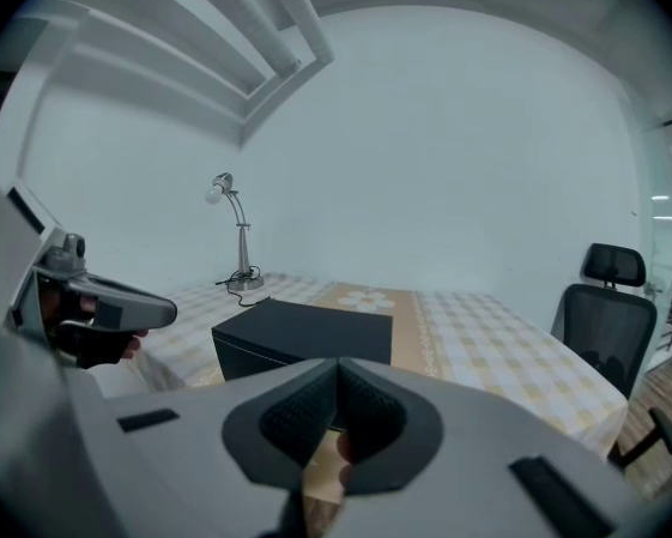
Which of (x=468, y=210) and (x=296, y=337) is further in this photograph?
(x=468, y=210)

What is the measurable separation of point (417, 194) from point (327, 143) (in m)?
0.441

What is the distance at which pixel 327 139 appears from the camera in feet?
2.253

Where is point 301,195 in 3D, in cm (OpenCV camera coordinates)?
(-15.5, -32.7, 76.3)

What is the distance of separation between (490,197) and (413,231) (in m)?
0.342

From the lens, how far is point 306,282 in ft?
2.519

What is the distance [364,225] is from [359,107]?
0.533 meters

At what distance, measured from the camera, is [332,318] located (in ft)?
0.782

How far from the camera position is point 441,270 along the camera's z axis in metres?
0.640

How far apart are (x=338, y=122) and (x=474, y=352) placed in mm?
923

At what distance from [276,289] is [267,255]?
0.269 meters

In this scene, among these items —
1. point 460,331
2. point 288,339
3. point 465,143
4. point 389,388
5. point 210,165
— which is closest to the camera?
point 389,388

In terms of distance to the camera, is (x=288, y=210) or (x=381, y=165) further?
(x=288, y=210)

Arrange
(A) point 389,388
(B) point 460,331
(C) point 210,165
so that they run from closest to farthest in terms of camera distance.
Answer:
(A) point 389,388 → (B) point 460,331 → (C) point 210,165

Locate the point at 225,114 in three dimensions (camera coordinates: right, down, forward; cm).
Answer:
(-58.8, -82.5, 69.4)

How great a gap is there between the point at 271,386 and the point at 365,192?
0.726m

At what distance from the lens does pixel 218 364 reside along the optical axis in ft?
0.811

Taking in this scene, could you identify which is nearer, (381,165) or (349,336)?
(349,336)

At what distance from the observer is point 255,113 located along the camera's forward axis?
76.8cm

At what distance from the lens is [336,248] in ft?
2.474

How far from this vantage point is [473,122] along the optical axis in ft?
1.628

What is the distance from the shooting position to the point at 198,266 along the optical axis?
2.277 feet

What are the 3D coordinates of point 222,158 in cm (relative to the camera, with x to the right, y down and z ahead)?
(-58.0, -56.2, 74.5)
